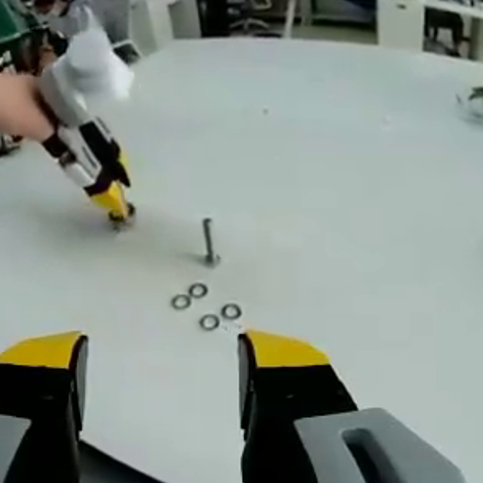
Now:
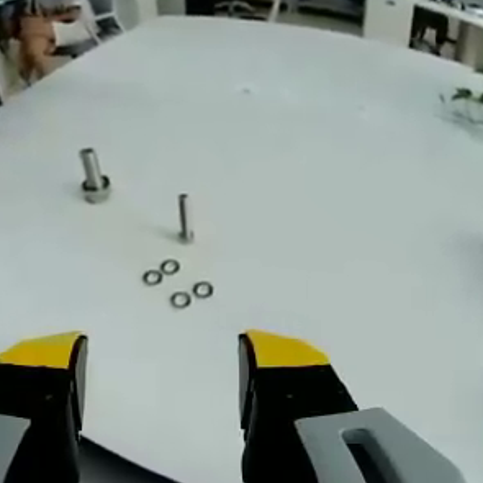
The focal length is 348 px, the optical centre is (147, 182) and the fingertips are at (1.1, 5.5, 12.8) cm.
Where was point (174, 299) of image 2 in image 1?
[203, 322]
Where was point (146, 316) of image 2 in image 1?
[174, 341]
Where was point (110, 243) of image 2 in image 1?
[137, 269]
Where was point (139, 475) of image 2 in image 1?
out of view
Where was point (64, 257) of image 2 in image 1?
[92, 285]
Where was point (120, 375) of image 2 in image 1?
[147, 398]
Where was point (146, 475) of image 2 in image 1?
out of view
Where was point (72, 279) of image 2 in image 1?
[100, 306]
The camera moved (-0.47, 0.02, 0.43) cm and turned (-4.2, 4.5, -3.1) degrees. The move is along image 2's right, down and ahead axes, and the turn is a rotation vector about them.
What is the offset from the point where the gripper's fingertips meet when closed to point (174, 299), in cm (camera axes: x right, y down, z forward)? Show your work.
Same point in image 1: (203, 322)
Lens distortion: too large to triangulate
Depth by eye ≈ 29.9 cm
Right of the camera ≈ 2.4 cm
Down from the camera ≈ 10.5 cm
Offset = (right, down, depth) - fingertips = (2.4, 10.5, 29.9) - (1.1, 5.5, 12.8) = (1.3, 5.0, 17.1) cm
Is that point where the fingertips would close? no
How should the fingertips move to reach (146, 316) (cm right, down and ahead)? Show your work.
Same point in image 1: (174, 341)
Lens distortion: too large to triangulate
Depth by eye ≈ 28.8 cm
Right of the camera ≈ -0.1 cm
Down from the camera ≈ 11.7 cm
Offset = (right, down, depth) - fingertips = (-0.1, 11.7, 28.8) - (1.1, 5.5, 12.8) = (-1.2, 6.2, 16.0) cm
Is that point where the fingertips would close? no
